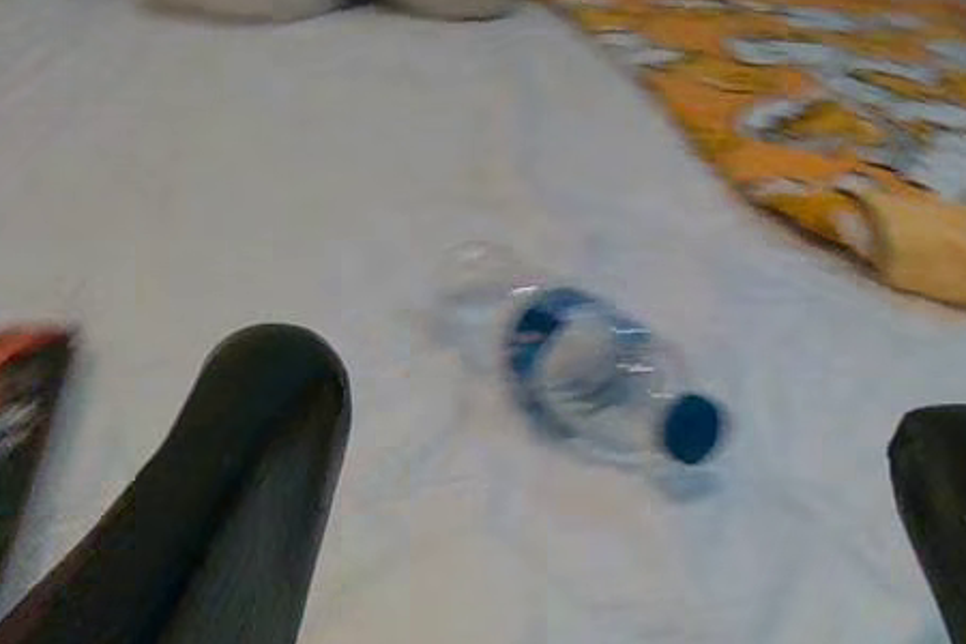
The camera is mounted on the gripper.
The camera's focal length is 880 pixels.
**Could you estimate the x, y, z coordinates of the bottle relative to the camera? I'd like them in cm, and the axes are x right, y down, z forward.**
(1.4, 0.9, 40.4)

